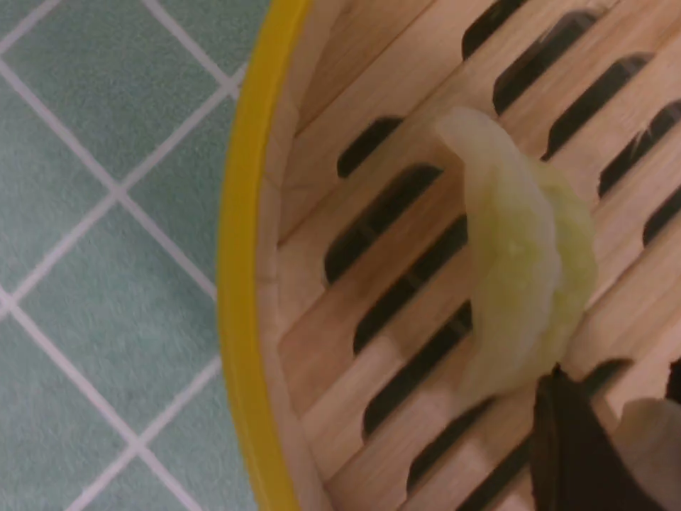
| Euclidean the surface at (98, 225)–the surface at (109, 53) | 5cm |
| the surface at (98, 225) distance to camera | 17cm |
| camera-to-surface at (72, 434) distance | 17cm |
| distance from the surface at (81, 85) to the surface at (151, 196) | 3cm |
| larger camera distance the surface at (506, 465) or the surface at (109, 53) | the surface at (109, 53) |
| depth at the surface at (128, 258) | 17cm |
